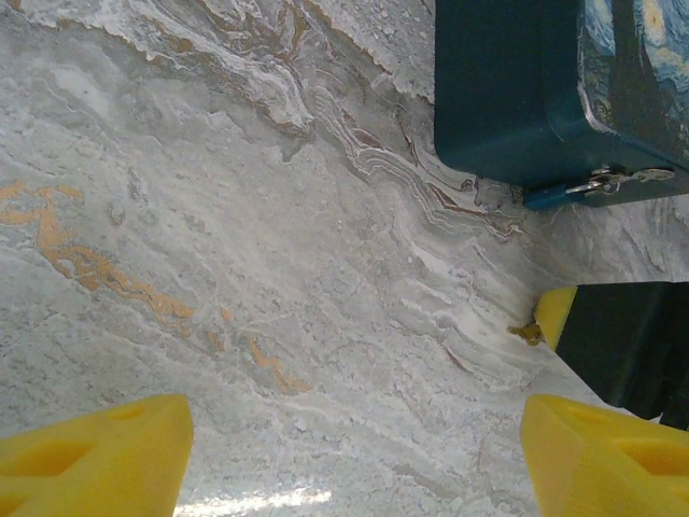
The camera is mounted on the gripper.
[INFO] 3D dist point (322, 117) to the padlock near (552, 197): 141 mm
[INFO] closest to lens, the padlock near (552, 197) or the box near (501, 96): the box
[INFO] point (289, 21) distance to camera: 167 mm
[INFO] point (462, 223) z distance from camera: 218 mm
